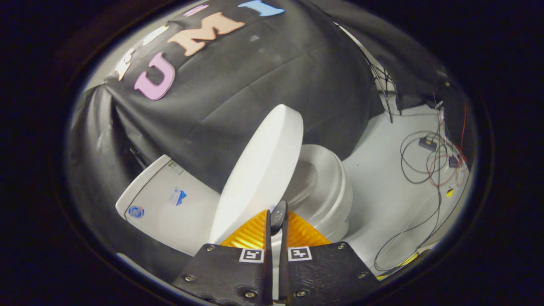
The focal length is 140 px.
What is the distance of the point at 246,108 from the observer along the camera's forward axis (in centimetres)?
60.6

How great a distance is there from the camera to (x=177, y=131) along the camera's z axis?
2.035 feet

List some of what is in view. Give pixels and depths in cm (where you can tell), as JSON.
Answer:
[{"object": "tank", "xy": [170, 204], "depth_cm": 30.7}, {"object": "white toilet lid", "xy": [259, 170]}, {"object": "black cloth wall", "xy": [263, 85], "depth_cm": 55.2}, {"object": "pale floor", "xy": [382, 191], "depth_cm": 49.8}]

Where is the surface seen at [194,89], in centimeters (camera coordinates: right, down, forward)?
(-40.2, -39.2, 52.3)

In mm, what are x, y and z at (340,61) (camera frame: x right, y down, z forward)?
(326, -562, 475)

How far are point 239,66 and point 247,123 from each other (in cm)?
32.6

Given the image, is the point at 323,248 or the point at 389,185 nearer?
the point at 323,248

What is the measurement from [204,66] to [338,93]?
0.688 meters

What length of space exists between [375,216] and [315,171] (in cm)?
45.2

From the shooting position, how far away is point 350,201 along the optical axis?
27.2cm

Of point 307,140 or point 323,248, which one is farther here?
point 307,140

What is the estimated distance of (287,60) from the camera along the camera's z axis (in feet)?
1.582

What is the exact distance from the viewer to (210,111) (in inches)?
23.35

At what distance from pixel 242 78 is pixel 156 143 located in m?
0.647

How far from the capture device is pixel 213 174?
30.97 inches

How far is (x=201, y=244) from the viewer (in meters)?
0.293

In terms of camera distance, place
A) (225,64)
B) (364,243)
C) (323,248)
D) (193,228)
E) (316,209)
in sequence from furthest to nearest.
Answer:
(225,64), (364,243), (193,228), (316,209), (323,248)

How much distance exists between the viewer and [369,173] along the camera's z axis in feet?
2.024
